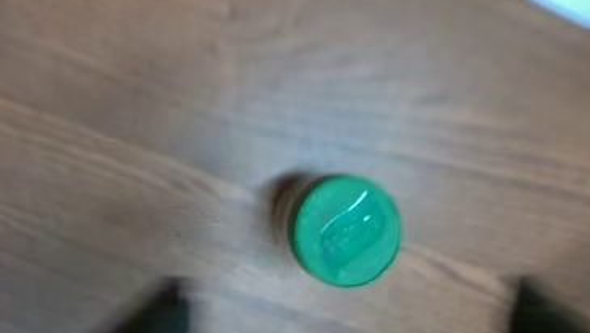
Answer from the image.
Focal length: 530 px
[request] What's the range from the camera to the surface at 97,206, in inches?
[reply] The depth is 14.3 inches.
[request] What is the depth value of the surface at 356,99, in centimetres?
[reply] That's 39.9 centimetres.
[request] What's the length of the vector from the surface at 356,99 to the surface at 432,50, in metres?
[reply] Estimated: 0.077 metres.
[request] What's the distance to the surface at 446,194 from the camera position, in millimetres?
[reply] 412 millimetres, roughly.
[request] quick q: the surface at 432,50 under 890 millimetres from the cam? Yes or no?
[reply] yes
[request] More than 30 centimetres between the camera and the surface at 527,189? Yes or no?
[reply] yes
